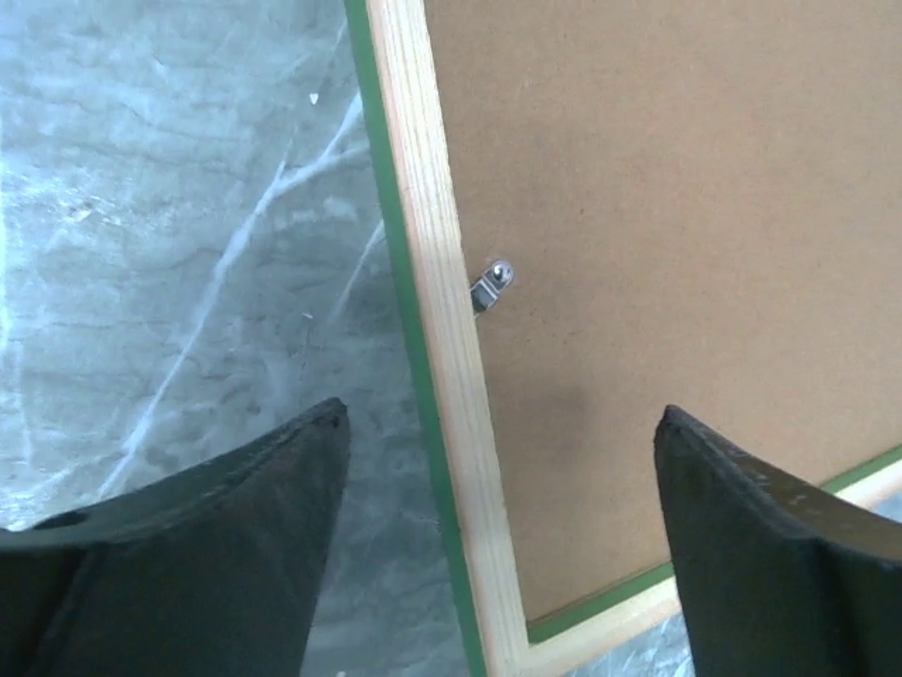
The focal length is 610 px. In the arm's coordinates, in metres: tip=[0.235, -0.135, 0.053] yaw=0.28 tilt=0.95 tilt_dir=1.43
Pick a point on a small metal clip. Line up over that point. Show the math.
Small metal clip: pixel (493, 288)
Going straight down, the gripper lands at: (464, 400)
Offset right in the picture ≈ 0.011 m
Offset up in the picture ≈ 0.031 m
Picture right, in the arm's axes = (cos(yaw), sin(yaw)) = (cos(0.28), sin(0.28)) = (0.961, 0.276)
Picture up, in the arm's axes = (-sin(yaw), cos(yaw)) = (-0.276, 0.961)
Move = offset right × picture right + offset up × picture up = 0.011 × (0.961, 0.276) + 0.031 × (-0.276, 0.961) = (0.002, 0.033) m
New position = tip + move = (0.235, -0.135) + (0.002, 0.033) = (0.237, -0.102) m
Length of the move = √(0.002² + 0.033²) = 0.033 m
Lined up to begin with (within 0.02 m)? 0.033 ≥ 0.02, so no
